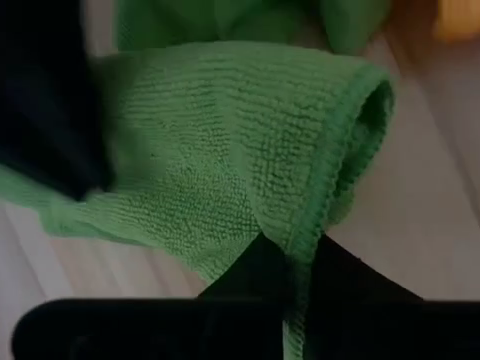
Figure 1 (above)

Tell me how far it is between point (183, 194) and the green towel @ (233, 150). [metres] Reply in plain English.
Best guess: 0.031m.
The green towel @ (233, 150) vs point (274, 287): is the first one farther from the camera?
yes
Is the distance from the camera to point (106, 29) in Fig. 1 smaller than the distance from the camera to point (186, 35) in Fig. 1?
no
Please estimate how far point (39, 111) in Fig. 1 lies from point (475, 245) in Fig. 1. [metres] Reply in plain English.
~0.177m
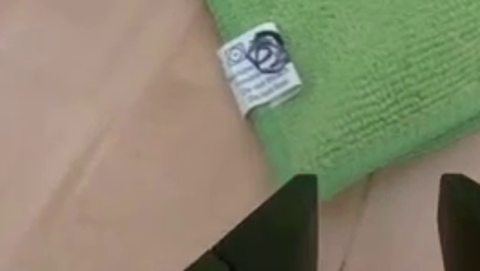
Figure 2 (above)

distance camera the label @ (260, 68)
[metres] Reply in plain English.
0.153m.
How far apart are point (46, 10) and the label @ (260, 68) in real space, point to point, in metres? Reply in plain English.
It comes to 0.062m.
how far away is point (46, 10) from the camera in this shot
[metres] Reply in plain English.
Approximately 0.169m.
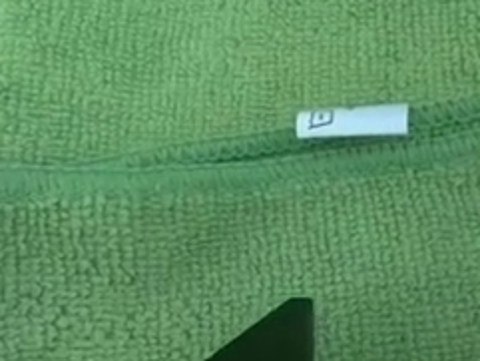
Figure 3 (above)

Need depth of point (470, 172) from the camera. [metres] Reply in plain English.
Roughly 0.122m.
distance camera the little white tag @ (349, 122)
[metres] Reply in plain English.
0.127m.
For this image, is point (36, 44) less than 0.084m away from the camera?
no
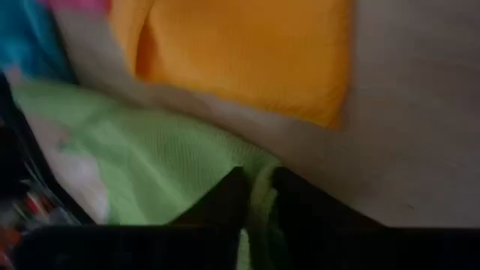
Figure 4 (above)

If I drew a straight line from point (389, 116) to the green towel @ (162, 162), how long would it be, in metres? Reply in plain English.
That's roughly 0.125m.
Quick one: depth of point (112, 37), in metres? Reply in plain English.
The depth is 0.161m.
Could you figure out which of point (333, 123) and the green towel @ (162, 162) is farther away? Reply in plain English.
The green towel @ (162, 162) is farther.
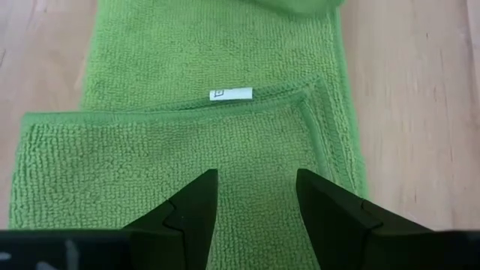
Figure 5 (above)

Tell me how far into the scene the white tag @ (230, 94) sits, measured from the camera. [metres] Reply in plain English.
Approximately 0.130m.
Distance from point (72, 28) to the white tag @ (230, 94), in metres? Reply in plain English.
The distance is about 0.114m.
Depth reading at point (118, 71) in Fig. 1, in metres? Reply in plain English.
Depth: 0.121m.
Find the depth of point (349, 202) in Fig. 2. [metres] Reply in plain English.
About 0.147m from the camera.
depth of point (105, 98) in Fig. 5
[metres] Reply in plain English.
Estimated at 0.133m.
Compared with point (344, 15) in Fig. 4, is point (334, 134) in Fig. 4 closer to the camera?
no
